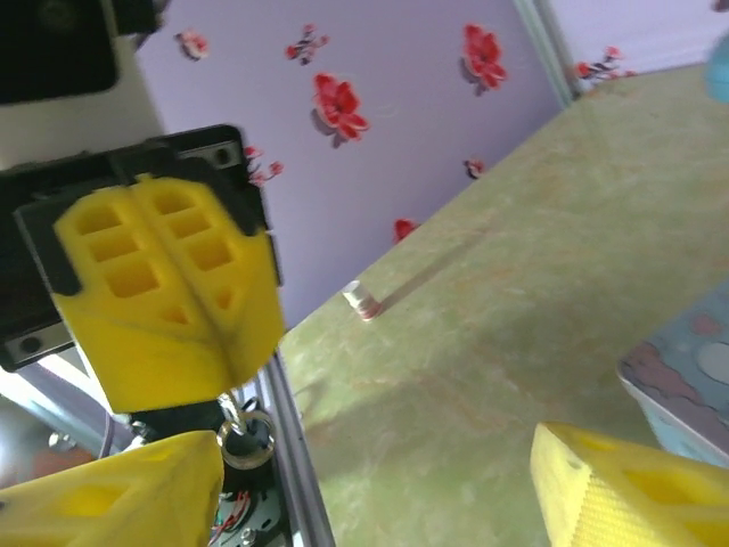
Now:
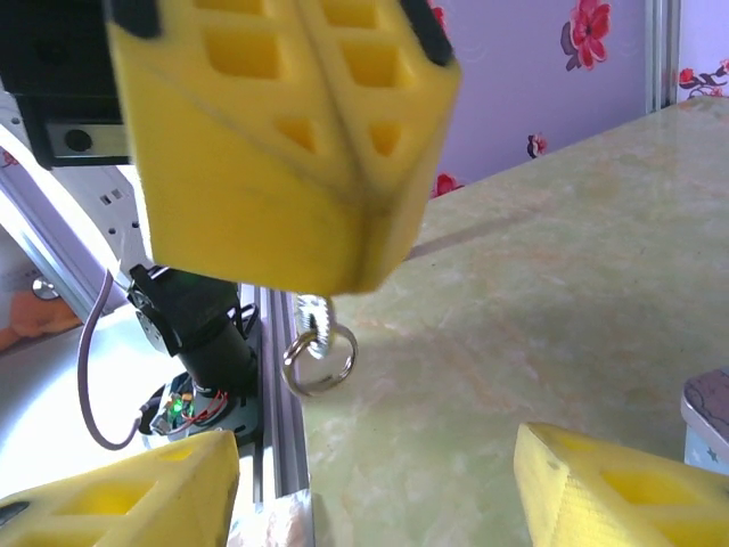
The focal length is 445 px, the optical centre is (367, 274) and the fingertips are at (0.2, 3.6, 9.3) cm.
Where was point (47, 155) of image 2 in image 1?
[9, 364]
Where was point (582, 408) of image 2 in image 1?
[562, 407]
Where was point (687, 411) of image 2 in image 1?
[627, 386]
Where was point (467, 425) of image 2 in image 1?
[467, 454]
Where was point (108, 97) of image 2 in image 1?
[48, 310]
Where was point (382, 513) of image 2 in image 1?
out of view
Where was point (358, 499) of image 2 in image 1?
out of view
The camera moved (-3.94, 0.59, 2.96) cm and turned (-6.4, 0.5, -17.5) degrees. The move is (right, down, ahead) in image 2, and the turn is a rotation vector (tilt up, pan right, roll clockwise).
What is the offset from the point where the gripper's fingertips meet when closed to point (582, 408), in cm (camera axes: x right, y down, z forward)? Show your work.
Match in image 1: (562, 407)
Lens distortion: small
Corrected for the turn = (562, 407) rotated by (6.4, -0.5, 17.5) degrees = (511, 404)
Shift in x = 511 - 582 = -71 px
Pixels from centre = 511 - 367 = 144 px
Depth = (focal length * move right - pixels from centre * move ahead) / shift = (445 * (-3.94) - 144 * 2.96) / (-71) = (-1753.3 - 426.24) / (-71) = -2179.54 / (-71) = 30.7 cm
Right of the camera ~ 15.0 cm
Down from the camera ~ 9.4 cm
Offset = (right, down, depth) - fingertips = (15.0, 9.4, 30.7) - (0.2, 3.6, 9.3) = (14.8, 5.8, 21.4) cm
Between the fingers? no
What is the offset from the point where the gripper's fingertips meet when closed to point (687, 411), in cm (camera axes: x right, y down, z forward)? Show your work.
Match in image 1: (627, 386)
Lens distortion: small
Corrected for the turn = (627, 386) rotated by (6.4, -0.5, 17.5) degrees = (577, 404)
Shift in x = 577 - 687 = -110 px
Pixels from centre = 577 - 367 = 210 px
Depth = (focal length * move right - pixels from centre * move ahead) / shift = (445 * (-3.94) - 210 * 2.96) / (-110) = (-1753.3 - 621.6) / (-110) = -2374.9 / (-110) = 21.6 cm
Right of the camera ~ 15.8 cm
Down from the camera ~ 6.7 cm
Offset = (right, down, depth) - fingertips = (15.8, 6.7, 21.6) - (0.2, 3.6, 9.3) = (15.6, 3.1, 12.3) cm
Between the fingers? no
